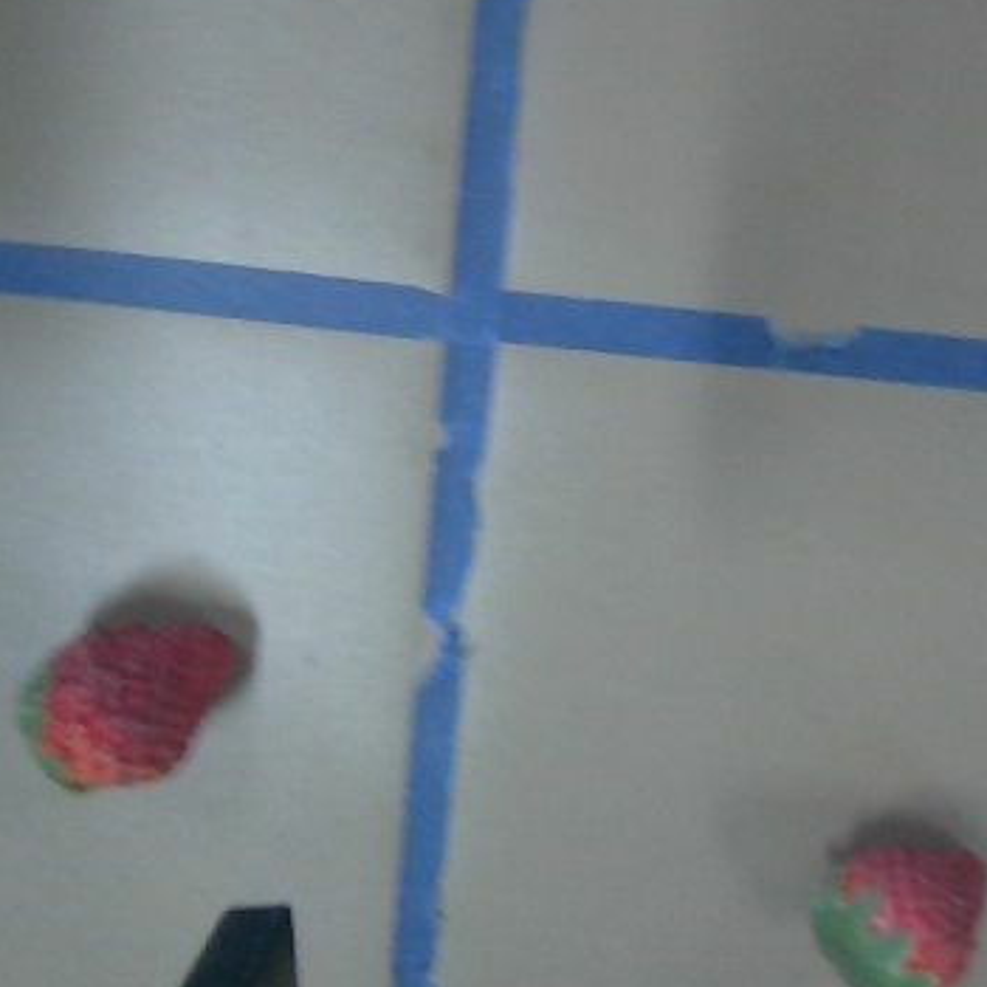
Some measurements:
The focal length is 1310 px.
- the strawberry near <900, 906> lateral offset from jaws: 47 millimeters to the right
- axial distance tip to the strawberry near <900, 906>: 87 millimeters
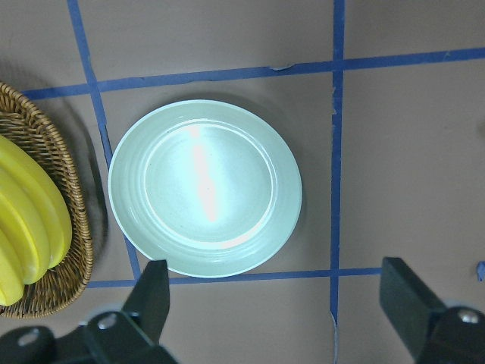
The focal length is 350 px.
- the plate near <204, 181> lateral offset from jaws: 62 millimeters to the left
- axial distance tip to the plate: 218 millimeters
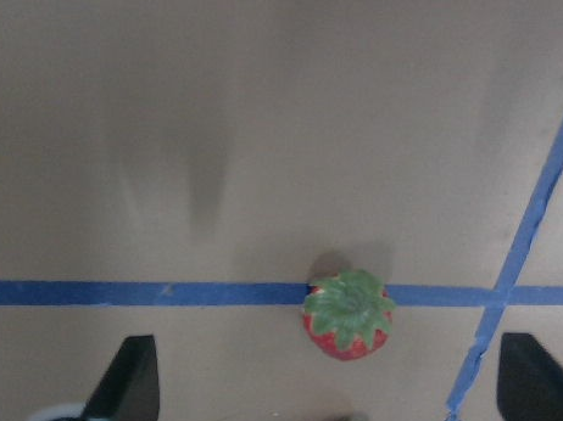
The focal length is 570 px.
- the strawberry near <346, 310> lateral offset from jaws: 8 millimeters to the right
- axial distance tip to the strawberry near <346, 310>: 32 millimeters
